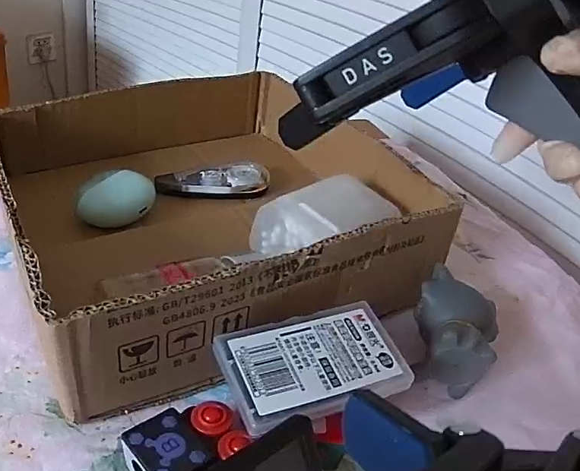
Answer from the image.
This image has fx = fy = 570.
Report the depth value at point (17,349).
I'd estimate 11.5 inches.

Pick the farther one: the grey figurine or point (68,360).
The farther one is the grey figurine.

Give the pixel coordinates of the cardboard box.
(239,319)

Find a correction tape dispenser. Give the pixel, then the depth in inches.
(213,181), 16.6 inches

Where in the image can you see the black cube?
(166,452)

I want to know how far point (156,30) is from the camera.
Its depth is about 46.3 inches.

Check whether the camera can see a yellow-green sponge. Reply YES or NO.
NO

